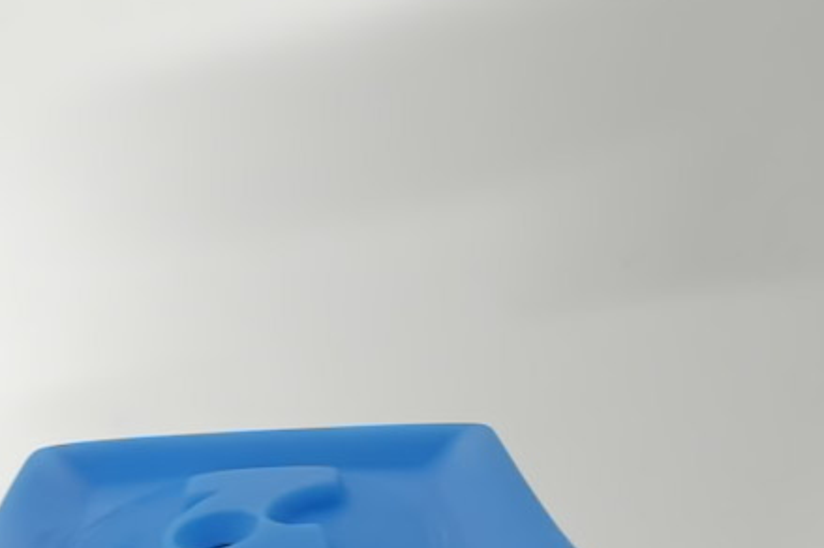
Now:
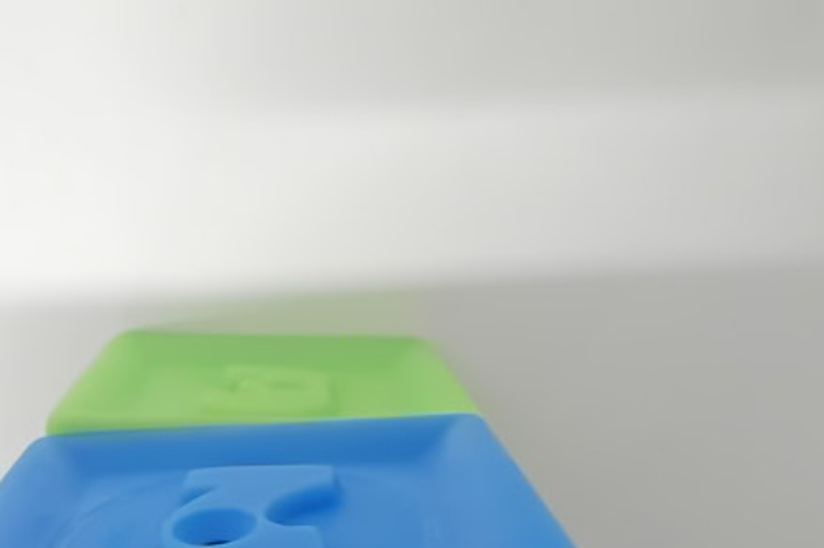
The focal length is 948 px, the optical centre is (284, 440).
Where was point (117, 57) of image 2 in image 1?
out of view
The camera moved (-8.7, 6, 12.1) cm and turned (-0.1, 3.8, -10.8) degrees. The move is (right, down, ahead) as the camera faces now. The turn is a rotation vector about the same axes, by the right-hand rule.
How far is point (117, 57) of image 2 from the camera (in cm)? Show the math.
Same point in image 1: out of view, so can't triangulate
Estimated depth ≈ 14.9 cm
